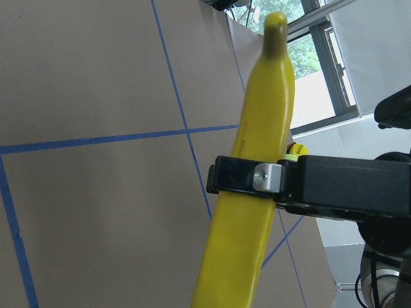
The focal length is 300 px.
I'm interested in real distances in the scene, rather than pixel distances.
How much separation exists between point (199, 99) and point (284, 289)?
0.619m

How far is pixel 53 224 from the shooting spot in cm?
38.2

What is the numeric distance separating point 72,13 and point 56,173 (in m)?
0.272

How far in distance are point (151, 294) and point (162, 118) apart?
33.0 centimetres

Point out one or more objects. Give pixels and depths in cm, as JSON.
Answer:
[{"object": "banana", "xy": [247, 224], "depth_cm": 19.1}]

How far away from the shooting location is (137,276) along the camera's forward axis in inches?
18.46

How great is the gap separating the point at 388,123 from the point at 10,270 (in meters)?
0.418

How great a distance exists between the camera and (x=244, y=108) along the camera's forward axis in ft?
0.693

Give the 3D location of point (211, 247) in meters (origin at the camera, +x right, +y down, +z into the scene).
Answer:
(0.004, 0.061, 0.196)

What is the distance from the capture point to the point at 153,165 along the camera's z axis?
559 millimetres

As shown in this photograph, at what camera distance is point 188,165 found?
65.2 cm

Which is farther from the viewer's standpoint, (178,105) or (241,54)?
(241,54)

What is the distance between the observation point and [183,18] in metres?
0.788

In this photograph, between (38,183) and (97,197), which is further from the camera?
(97,197)

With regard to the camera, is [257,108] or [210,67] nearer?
[257,108]

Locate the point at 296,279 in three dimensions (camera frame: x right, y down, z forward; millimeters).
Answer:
(303, 413, 996)

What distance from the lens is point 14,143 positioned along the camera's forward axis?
1.201 feet

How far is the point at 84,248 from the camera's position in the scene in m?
0.409
